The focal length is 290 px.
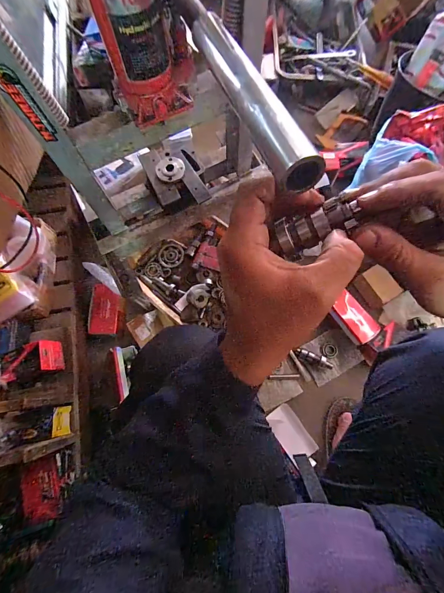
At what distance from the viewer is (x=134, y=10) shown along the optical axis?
28.3cm

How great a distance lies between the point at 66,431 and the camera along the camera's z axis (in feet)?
1.818

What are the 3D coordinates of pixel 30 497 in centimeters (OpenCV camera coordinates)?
(-31.7, 33.3, 47.5)

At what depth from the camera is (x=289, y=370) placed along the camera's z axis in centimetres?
71.3

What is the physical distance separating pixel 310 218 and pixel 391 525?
0.286 meters

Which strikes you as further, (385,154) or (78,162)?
(385,154)

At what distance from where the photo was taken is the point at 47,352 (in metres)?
0.527

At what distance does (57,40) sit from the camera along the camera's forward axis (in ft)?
2.840

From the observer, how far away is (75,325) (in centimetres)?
64.5

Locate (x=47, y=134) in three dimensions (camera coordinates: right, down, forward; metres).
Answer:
(-0.221, -0.205, 0.362)

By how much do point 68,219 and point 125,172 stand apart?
186mm

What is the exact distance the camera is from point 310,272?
7.19 inches

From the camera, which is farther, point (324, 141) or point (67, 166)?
point (324, 141)

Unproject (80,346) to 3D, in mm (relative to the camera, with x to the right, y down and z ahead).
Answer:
(-324, 116, 658)

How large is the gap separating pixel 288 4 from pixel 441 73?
2.125 feet

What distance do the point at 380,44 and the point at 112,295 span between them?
1.233 metres

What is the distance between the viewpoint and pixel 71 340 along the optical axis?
0.619 metres

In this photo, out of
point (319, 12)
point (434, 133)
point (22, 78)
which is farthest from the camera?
point (319, 12)

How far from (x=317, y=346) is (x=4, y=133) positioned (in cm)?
71.0

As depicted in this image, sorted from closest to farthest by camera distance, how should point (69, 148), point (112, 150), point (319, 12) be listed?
1. point (69, 148)
2. point (112, 150)
3. point (319, 12)

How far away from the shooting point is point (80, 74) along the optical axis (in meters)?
0.807

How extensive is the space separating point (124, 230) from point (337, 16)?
3.526 feet

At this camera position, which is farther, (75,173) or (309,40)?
(309,40)
